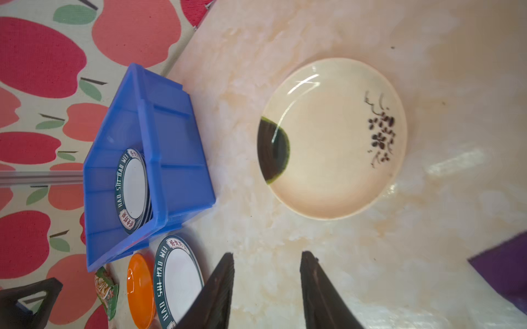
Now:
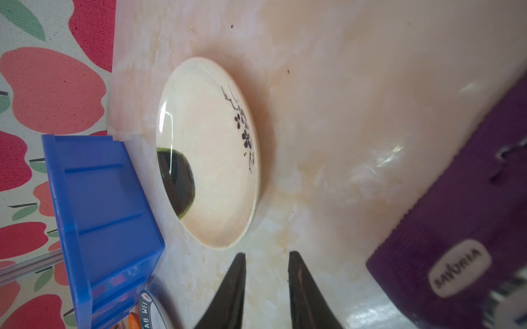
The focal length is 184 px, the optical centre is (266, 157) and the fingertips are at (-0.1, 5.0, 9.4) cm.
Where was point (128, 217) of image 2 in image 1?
[192, 166]
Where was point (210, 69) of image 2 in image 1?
[367, 75]
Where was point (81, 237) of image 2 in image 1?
[161, 169]
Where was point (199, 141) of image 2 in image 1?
[311, 125]
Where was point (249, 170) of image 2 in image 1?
[370, 165]
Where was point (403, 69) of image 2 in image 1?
out of view
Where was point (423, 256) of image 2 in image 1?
out of view
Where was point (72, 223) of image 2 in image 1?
[157, 155]
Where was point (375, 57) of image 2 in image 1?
out of view
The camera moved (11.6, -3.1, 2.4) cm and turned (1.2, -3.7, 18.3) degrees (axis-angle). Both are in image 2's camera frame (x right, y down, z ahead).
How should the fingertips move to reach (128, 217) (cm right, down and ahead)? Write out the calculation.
Match in image 1: (192, 166)
Lens distortion: small
Corrected for the turn = (192, 166) rotated by (-1.2, 3.7, -18.3) degrees = (212, 190)
Parallax in x = 212 - 128 = 84 px
Pixels from centre = 212 - 266 = -54 px
Depth = (focal length * move right - pixels from centre * move ahead) / parallax = (184 * 11.6 - (-54) * 2.4) / 84 = (2134.4 - (-129.6)) / 84 = 2264 / 84 = 27.0 cm
Right of the camera ~ -20.2 cm
Down from the camera ~ 8.2 cm
Offset = (right, down, depth) - fingertips = (-20.2, 8.2, 27.0) - (-0.1, 5.0, 9.4) = (-20.1, 3.2, 17.6) cm
Would the fingertips close on that exact spot? no
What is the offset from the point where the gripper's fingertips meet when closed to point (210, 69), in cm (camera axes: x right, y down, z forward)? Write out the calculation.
Match in image 1: (367, 75)
Lens distortion: small
Corrected for the turn = (367, 75) rotated by (-1.2, 3.7, -18.3) degrees = (350, 47)
Parallax in x = 350 - 210 = 140 px
Pixels from centre = 350 - 266 = 84 px
Depth = (focal length * move right - pixels from centre * move ahead) / parallax = (184 * 11.6 - 84 * 2.4) / 140 = (2134.4 - 201.6) / 140 = 1932.8 / 140 = 13.8 cm
Right of the camera ~ -4.1 cm
Down from the camera ~ -6.2 cm
Offset = (right, down, depth) - fingertips = (-4.1, -6.2, 13.8) - (-0.1, 5.0, 9.4) = (-4.0, -11.2, 4.4) cm
Would the fingertips close on that exact spot? no
